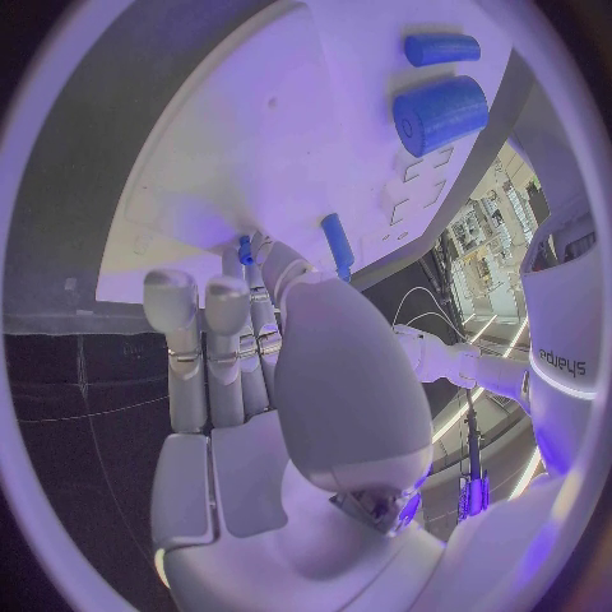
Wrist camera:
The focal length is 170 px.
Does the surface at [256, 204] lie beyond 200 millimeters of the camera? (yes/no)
No.

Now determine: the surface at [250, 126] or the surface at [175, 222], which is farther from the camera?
The surface at [175, 222].

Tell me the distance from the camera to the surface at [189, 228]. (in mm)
107 millimeters.

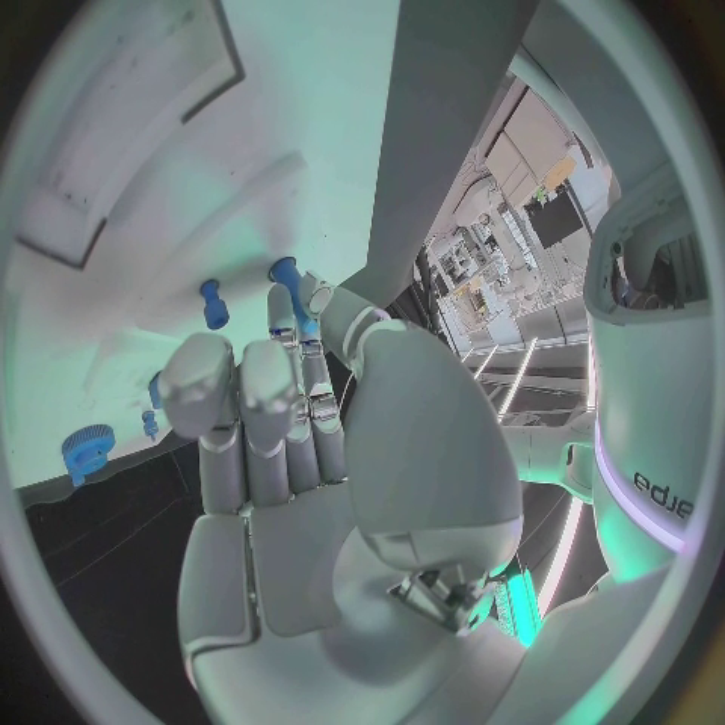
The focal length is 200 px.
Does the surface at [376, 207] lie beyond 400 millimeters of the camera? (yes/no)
No.

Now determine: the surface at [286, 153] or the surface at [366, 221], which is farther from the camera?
The surface at [366, 221].

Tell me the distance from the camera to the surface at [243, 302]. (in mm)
137 millimeters.

